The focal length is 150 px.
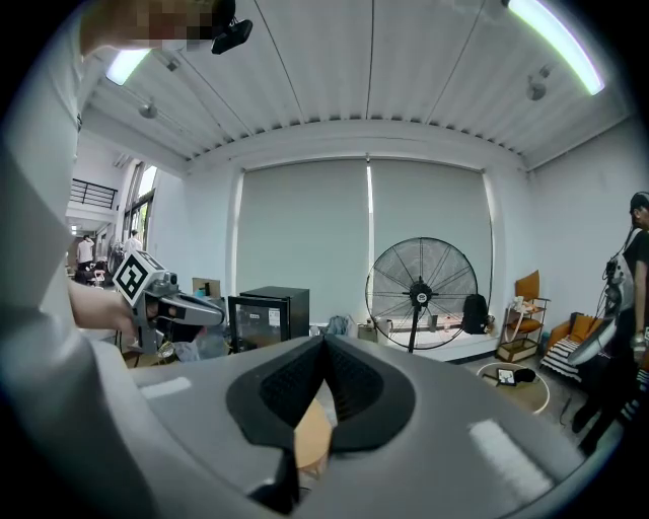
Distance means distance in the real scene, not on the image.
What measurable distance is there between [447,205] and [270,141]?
2313mm

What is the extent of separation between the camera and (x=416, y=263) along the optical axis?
3.161 feet

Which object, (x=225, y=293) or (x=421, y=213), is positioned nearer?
(x=421, y=213)

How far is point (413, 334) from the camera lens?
3.375 ft

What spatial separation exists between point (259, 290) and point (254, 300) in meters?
0.285

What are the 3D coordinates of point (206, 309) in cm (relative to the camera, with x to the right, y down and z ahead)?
(-18.3, 7.8, 20.3)

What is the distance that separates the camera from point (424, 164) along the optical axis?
5.100 feet

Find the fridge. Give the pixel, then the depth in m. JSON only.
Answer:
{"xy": [269, 309], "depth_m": 0.820}

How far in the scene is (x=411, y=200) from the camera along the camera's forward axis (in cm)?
159.7

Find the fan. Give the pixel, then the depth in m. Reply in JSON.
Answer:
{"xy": [421, 290], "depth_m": 0.935}

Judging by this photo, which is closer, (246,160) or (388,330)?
(388,330)

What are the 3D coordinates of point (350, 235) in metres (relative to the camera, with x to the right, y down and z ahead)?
(0.319, -0.283, 1.718)

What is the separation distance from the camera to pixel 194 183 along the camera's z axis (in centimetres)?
185.5

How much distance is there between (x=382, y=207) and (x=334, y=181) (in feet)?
2.138

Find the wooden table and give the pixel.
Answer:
(311,438)

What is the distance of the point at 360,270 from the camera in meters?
1.715

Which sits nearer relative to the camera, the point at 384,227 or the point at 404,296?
the point at 404,296

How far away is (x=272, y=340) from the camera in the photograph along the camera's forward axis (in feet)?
2.714

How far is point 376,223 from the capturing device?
65.69 inches

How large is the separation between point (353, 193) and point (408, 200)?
657 mm
